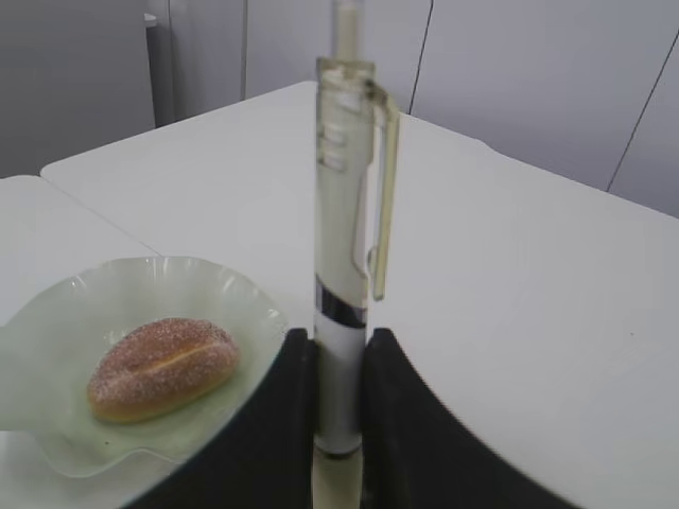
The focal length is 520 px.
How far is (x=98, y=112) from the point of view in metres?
1.327

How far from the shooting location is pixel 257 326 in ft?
1.544

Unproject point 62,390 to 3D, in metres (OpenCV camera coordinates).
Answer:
(-0.222, 0.125, 0.418)

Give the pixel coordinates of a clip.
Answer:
(390, 175)

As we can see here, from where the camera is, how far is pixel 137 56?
135.1 centimetres

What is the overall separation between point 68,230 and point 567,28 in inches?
30.83

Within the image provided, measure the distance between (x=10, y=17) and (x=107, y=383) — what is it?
39.75 inches

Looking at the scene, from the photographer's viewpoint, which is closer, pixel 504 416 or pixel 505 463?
pixel 505 463

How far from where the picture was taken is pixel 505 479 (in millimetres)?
64

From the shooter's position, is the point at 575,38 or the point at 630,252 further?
the point at 575,38

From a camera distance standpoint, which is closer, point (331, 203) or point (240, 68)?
point (331, 203)

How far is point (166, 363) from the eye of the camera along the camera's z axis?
1.304ft

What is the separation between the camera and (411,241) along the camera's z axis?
0.669 m

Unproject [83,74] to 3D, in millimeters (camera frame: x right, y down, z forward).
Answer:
(-614, -381, 1251)

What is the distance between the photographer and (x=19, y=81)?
1.138 meters

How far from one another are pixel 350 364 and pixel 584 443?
1.372 ft

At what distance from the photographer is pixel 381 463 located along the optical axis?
0.275 ft

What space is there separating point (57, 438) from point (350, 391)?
13.81 inches
